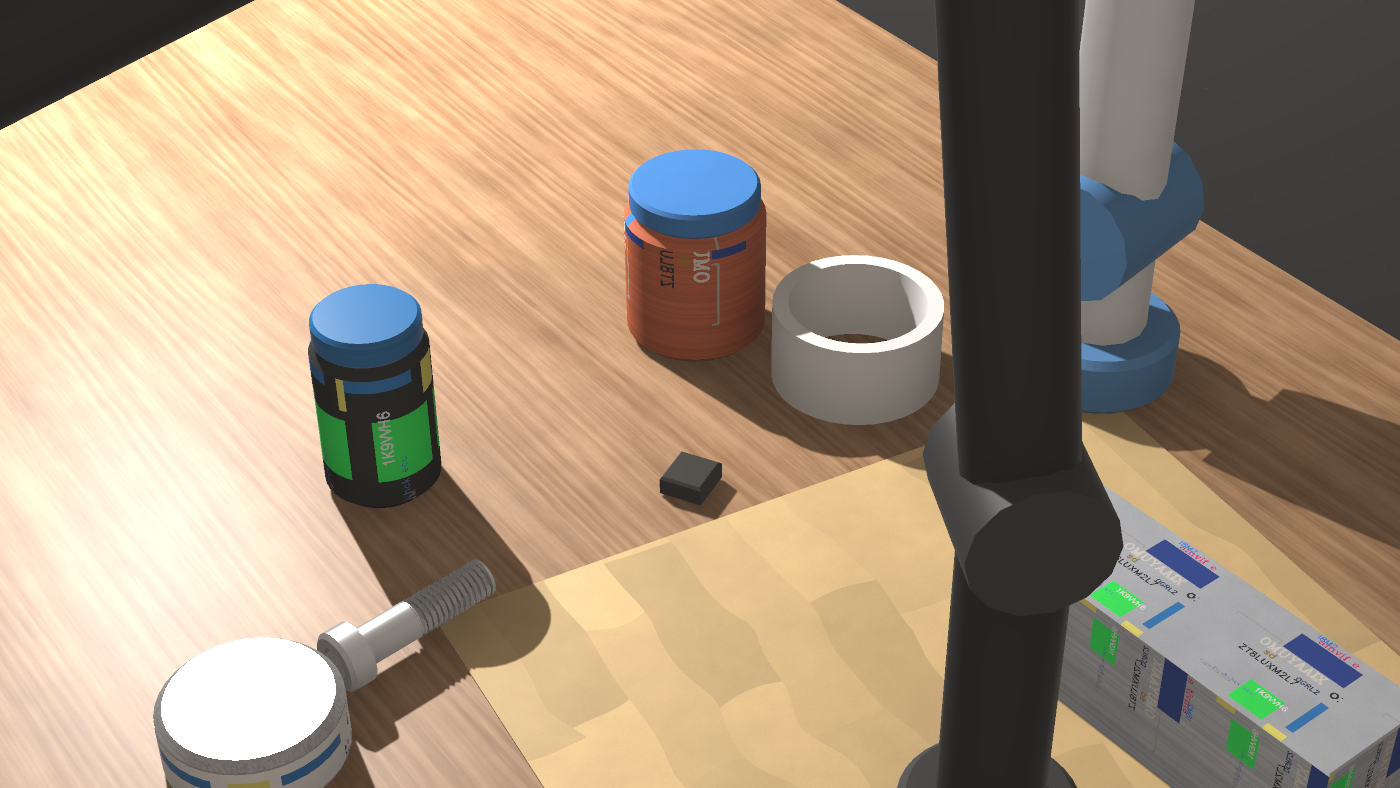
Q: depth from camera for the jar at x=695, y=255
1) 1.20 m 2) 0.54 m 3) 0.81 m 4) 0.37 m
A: 1
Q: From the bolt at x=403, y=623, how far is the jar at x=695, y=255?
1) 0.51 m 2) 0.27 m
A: 2
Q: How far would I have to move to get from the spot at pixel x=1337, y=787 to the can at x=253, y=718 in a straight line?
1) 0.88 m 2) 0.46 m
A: 2
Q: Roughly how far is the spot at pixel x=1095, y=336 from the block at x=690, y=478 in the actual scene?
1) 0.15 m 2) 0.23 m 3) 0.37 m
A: 2
